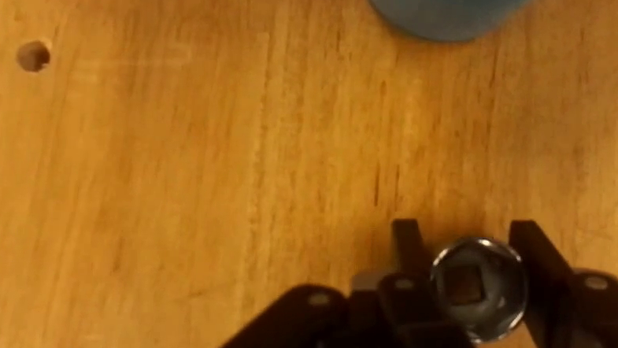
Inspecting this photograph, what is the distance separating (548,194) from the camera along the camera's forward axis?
17.2 centimetres

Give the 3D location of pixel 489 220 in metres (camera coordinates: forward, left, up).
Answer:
(0.172, -0.055, -0.014)

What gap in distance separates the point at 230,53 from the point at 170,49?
0.018 m

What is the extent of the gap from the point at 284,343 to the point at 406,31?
0.108 meters

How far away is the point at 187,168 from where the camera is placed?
6.98 inches

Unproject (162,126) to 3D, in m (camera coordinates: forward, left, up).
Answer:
(0.179, 0.043, 0.014)

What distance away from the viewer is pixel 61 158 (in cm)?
17.9

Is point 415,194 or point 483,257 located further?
point 415,194

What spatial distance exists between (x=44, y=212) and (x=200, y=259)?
4.7cm

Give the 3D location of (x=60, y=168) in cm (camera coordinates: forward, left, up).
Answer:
(17.9, 7.2, 0.1)

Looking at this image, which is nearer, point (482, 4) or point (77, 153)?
point (482, 4)

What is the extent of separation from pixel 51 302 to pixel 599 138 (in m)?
0.172

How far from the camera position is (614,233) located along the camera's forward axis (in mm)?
170

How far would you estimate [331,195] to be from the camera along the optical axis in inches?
6.88

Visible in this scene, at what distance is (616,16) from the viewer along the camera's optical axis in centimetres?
17.8

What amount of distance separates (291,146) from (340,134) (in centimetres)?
1.5

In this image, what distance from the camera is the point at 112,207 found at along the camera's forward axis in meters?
0.177

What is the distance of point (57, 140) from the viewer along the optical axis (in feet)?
0.590

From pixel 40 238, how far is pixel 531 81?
155 mm

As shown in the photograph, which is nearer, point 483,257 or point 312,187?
point 483,257

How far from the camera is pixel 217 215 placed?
17.5 centimetres
